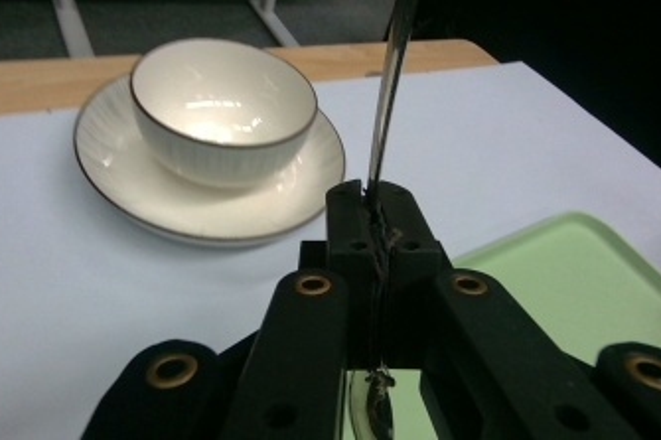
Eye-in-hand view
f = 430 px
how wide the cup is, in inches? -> 4.3 inches
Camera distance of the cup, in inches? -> 12.2 inches
